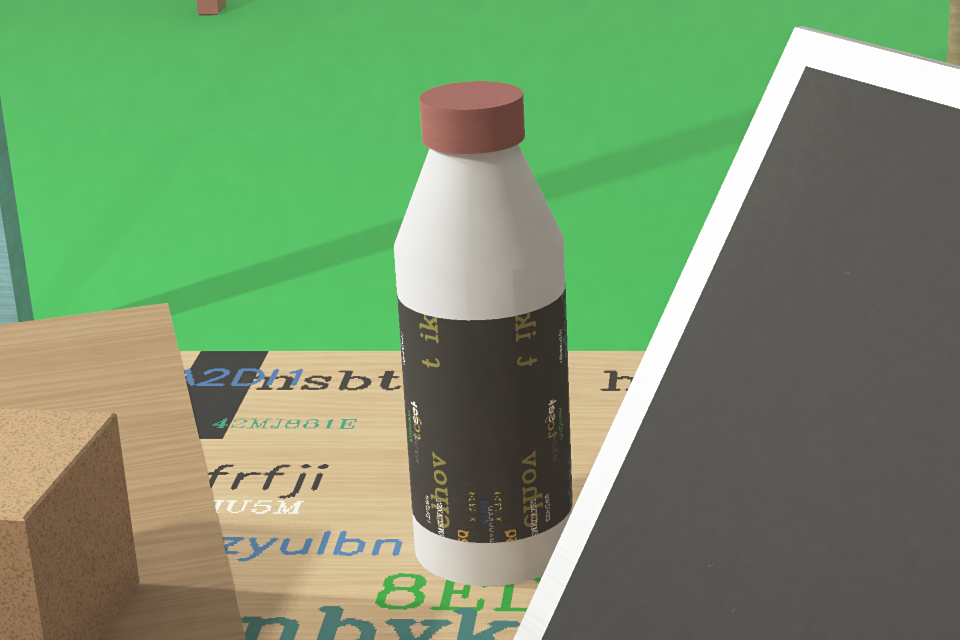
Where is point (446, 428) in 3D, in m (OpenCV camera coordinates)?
(-0.010, 0.032, 0.556)

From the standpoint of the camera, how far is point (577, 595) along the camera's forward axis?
43.1 centimetres

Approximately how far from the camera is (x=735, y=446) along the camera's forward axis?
409mm

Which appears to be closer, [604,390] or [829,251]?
[829,251]

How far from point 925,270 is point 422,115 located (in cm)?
19.3

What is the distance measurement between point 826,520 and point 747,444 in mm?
29

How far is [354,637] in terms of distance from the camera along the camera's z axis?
0.55m

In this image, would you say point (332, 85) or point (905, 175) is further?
point (332, 85)

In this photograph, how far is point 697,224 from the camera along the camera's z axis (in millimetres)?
2646

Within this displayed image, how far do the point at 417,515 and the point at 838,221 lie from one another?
0.22 metres

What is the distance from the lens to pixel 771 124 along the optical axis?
1.413 feet

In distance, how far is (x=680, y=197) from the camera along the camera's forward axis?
9.045 ft

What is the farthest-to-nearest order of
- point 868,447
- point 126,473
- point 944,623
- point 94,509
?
point 126,473 → point 94,509 → point 868,447 → point 944,623

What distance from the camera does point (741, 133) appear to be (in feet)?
9.95

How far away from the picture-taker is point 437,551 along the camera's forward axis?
576 millimetres

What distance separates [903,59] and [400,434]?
309 mm

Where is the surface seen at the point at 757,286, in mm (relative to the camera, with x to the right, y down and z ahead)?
(62, -7, 418)

